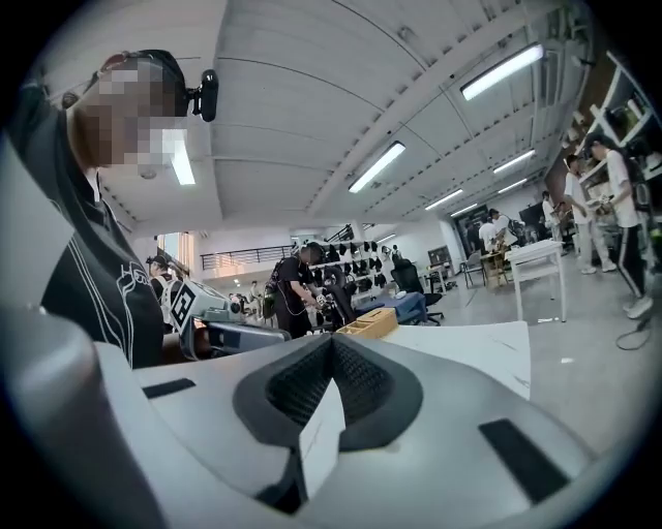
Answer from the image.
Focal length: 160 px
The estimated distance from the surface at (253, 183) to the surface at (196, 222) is 5.0 ft.
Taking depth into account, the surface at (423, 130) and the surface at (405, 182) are 5.1 ft apart.
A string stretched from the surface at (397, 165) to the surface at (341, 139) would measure 4.6 ft.
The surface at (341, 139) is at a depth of 6.5 ft.
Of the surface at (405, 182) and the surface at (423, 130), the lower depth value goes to the surface at (423, 130).
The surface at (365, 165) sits 8.2 ft from the camera.
